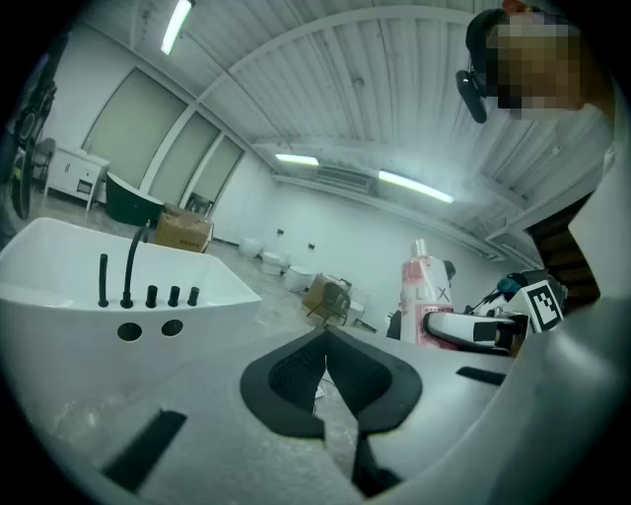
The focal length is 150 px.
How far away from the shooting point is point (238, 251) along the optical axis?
3.98 meters

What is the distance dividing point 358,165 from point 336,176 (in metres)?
0.59

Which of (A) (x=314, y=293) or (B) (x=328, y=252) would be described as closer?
(A) (x=314, y=293)

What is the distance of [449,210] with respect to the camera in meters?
2.48

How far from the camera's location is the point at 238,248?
4.26 m

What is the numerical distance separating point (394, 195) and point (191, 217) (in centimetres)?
420.1

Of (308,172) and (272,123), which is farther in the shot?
(308,172)

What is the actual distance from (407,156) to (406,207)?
140.8 cm

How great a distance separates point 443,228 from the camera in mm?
2567

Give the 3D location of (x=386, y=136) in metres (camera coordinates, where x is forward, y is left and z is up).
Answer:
(1.734, -0.960, 1.692)

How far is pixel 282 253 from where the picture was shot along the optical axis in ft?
12.58

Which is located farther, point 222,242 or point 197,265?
point 222,242

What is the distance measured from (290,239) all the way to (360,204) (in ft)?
7.01

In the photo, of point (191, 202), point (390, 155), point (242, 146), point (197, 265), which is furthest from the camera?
point (242, 146)

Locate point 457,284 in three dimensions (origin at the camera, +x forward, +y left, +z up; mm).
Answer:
(2574, -3043, -710)

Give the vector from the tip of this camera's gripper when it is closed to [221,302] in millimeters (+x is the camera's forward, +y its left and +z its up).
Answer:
(624, 576, -231)

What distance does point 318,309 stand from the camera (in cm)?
257.3

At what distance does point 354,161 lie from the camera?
2.67m

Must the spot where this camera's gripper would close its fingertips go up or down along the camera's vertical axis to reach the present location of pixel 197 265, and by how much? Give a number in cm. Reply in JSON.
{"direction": "down", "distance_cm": 6.6}

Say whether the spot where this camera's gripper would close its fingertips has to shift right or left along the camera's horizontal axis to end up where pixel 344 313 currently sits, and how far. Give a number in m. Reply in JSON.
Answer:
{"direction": "right", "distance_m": 0.366}

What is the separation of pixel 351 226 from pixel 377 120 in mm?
2376

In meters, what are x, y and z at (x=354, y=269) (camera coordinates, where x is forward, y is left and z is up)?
(3.444, -0.793, -0.404)

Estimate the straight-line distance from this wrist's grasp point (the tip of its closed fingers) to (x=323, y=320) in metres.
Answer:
2.67

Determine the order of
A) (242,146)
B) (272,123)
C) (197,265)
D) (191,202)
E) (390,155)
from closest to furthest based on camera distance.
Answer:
1. (197,265)
2. (390,155)
3. (272,123)
4. (191,202)
5. (242,146)

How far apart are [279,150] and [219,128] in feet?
5.38

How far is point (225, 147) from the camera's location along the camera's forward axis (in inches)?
118.94

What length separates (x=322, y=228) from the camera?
389.5 centimetres
